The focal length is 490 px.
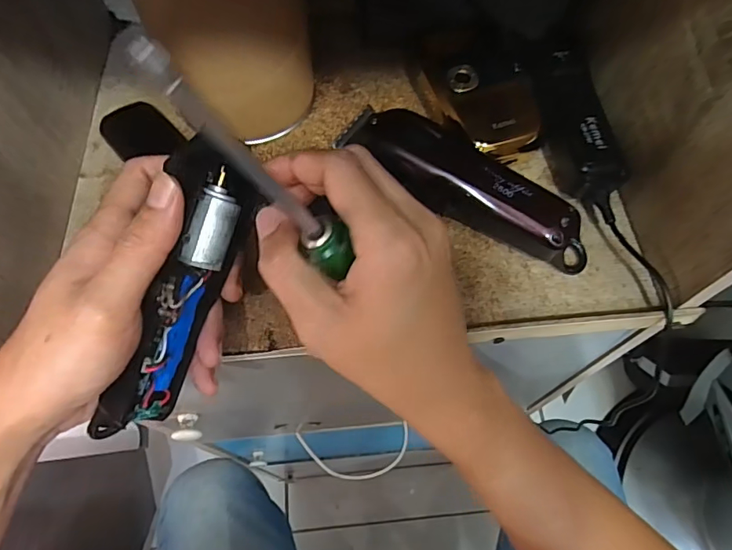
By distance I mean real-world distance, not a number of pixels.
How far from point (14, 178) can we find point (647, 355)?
45.47 inches

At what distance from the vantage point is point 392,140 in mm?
314

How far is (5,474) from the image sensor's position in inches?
9.14

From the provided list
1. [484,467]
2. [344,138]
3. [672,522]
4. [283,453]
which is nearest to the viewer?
[484,467]

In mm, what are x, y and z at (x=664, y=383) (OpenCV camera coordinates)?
(634, 230, 1000)

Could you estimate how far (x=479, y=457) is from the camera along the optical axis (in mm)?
239

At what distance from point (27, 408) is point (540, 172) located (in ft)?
1.085

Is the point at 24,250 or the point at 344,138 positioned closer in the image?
the point at 24,250

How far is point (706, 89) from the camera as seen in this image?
0.809ft

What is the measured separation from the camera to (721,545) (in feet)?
2.833

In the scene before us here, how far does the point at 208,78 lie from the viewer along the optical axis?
12.12 inches

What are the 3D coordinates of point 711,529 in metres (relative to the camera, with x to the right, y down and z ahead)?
(0.666, 0.488, 0.904)

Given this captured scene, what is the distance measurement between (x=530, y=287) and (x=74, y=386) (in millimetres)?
253

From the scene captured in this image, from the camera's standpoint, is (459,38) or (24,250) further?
(459,38)

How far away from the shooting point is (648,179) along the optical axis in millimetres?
301

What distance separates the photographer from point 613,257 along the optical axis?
1.024ft

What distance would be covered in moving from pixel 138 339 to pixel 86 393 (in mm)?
31

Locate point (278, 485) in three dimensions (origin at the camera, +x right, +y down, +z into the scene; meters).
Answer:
(-0.188, 0.458, 1.068)

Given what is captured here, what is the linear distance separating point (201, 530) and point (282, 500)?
52.1 centimetres

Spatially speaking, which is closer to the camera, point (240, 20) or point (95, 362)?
point (95, 362)

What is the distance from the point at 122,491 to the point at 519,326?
91.2 centimetres

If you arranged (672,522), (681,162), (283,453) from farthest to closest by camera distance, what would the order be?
(672,522), (283,453), (681,162)

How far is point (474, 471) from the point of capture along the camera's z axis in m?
0.242
